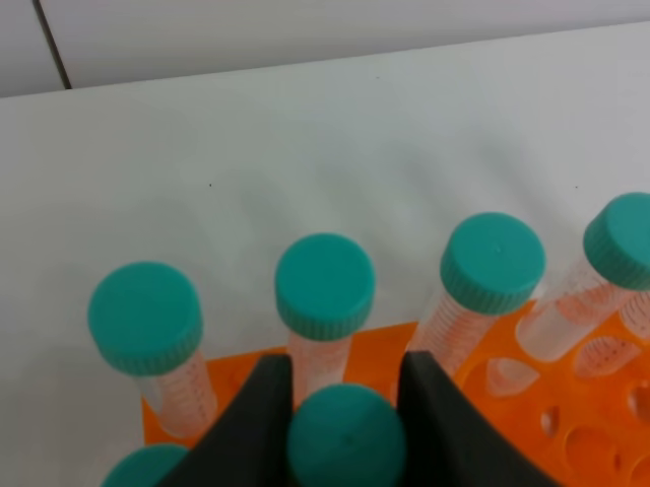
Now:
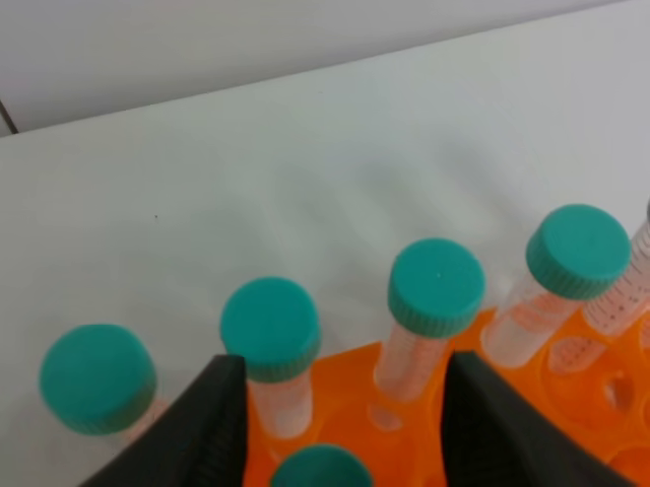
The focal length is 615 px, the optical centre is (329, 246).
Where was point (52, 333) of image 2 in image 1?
[74, 287]
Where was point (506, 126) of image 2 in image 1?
[543, 129]
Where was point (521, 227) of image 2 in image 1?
[551, 230]
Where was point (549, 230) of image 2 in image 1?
[613, 217]
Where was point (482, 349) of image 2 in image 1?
[516, 339]
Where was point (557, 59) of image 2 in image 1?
[598, 68]
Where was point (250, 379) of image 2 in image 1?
[297, 336]
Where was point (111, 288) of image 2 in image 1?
[136, 249]
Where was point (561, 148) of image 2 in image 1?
[596, 156]
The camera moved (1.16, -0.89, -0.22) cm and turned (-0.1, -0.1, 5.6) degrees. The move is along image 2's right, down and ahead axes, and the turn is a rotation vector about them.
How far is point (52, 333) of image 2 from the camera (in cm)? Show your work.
In image 1: (74, 287)
Lens distortion: small
Without the rotation = (74, 287) rotated by (0.1, 0.1, -5.6) degrees = (80, 311)
Parallax in x = 80 - 52 = 28 px
Pixels from centre = 80 - 329 = -249 px
Depth = (focal length * move right - pixels from centre * move ahead) / parallax = (615 * 1.16 - (-249) * (-0.22)) / 28 = (713.4 - 54.78) / 28 = 658.62 / 28 = 23.5 cm
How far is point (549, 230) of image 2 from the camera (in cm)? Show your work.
In image 1: (613, 217)
Lens distortion: small
Without the rotation = (613, 217) rotated by (0.1, 0.1, -5.6) degrees = (610, 188)
Parallax in x = 610 - 549 = 61 px
Pixels from centre = 610 - 329 = 281 px
Depth = (focal length * move right - pixels from centre * move ahead) / parallax = (615 * 1.16 - 281 * (-0.22)) / 61 = (713.4 - (-61.82)) / 61 = 775.22 / 61 = 12.7 cm
